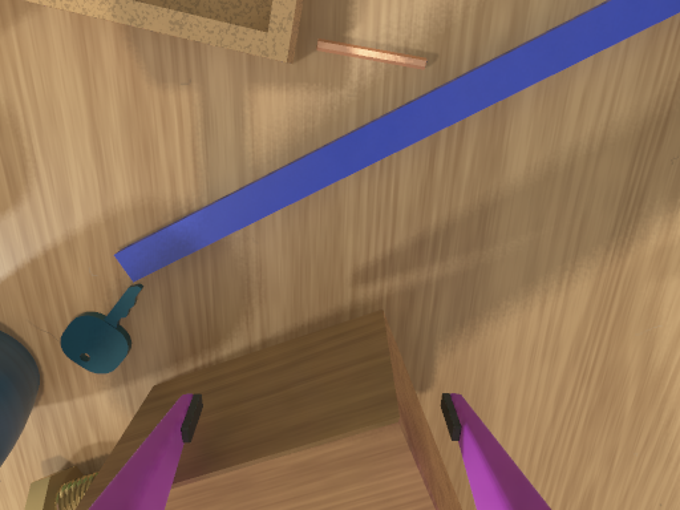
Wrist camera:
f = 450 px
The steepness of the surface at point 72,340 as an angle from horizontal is 0°.
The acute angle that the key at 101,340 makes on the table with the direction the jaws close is 50°.
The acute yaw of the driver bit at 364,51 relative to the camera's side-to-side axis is 9°.
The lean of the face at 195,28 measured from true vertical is 90°.
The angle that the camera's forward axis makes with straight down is 21°.
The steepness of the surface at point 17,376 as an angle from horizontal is 74°.
